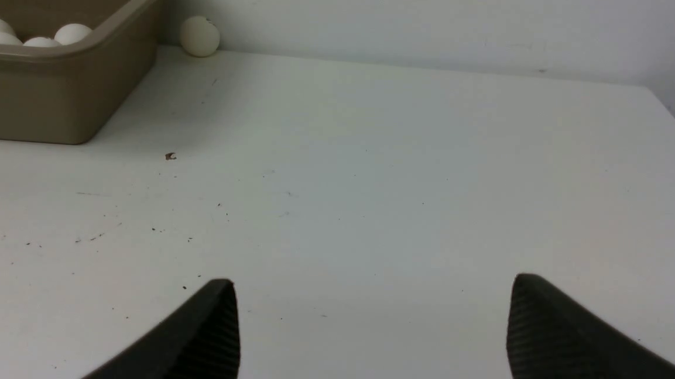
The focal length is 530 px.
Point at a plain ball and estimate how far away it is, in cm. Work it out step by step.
Position in the image: (199, 33)
Edge pixels: (199, 16), (199, 57)
Apparent span = 57 − 16 = 41 px
Real span ≈ 4.1 cm
Distance from the camera = focal length × real span / apparent span = 530 × 4.1 / 41 = 53.0 cm
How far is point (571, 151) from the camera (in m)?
0.46
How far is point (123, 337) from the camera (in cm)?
27.9
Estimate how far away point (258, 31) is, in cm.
57.4
